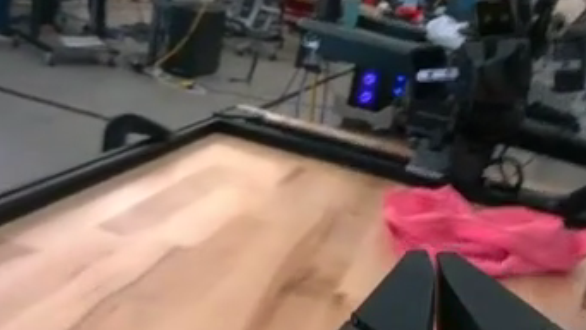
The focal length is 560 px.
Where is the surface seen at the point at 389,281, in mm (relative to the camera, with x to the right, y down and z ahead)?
(15, 18, 87)

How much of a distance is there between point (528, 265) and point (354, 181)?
25.2 centimetres

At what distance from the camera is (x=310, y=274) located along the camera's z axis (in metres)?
0.466

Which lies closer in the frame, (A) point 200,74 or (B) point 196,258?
(B) point 196,258

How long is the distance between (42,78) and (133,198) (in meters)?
3.682

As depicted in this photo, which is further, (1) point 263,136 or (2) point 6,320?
(1) point 263,136

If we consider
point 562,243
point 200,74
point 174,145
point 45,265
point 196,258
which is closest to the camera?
point 45,265

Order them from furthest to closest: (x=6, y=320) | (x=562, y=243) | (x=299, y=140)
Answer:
(x=299, y=140) → (x=562, y=243) → (x=6, y=320)

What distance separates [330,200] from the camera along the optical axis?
2.077 feet

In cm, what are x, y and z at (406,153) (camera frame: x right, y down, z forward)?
(16.8, -1.6, 80.7)

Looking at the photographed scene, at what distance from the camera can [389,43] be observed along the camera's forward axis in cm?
111.9

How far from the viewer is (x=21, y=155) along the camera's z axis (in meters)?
2.759

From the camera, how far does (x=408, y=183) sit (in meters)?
0.747

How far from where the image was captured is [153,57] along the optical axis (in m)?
4.629

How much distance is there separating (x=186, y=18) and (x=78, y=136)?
1748 mm

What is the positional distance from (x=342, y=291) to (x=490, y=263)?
0.161 meters

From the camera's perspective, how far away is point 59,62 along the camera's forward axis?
428.6cm

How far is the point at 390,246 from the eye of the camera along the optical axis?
54.0 cm

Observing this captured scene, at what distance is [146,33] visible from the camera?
491.8cm

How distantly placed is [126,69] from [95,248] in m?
4.199

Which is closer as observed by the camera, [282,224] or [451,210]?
[282,224]

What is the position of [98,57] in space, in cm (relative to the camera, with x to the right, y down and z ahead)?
(-144.4, -81.2, 451.8)

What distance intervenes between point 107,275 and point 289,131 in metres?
0.441
